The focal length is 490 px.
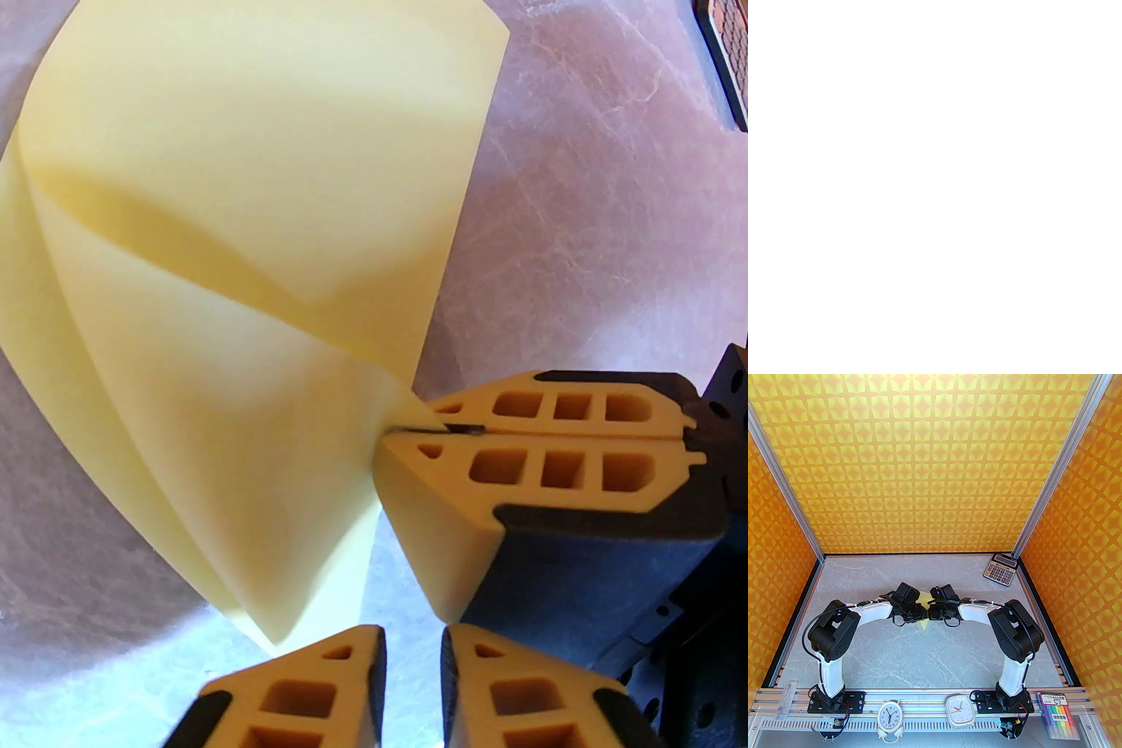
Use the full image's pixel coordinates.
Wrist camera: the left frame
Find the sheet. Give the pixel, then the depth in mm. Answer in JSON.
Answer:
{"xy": [220, 257], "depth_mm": 85}

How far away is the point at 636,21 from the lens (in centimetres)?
16.3

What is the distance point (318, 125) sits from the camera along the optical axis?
0.295 ft

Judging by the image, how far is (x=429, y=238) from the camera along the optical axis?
115mm

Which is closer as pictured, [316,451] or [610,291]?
[316,451]

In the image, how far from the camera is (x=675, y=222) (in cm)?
21.3

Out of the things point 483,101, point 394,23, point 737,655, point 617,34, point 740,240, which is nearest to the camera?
point 737,655

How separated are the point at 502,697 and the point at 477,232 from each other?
0.356ft

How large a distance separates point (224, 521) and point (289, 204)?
0.064 metres

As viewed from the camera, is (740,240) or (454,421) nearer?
(454,421)

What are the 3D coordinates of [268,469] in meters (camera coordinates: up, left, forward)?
(-0.019, 0.021, 0.096)

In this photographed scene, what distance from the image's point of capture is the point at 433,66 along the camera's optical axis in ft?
0.338

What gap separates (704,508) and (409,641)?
11.2 cm

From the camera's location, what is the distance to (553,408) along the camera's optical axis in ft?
0.314

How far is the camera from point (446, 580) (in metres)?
0.086

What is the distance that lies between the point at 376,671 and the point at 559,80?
6.85 inches

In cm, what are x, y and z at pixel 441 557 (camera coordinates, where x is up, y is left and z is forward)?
(-3.4, -1.2, 8.6)

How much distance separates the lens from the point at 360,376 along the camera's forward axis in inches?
4.02
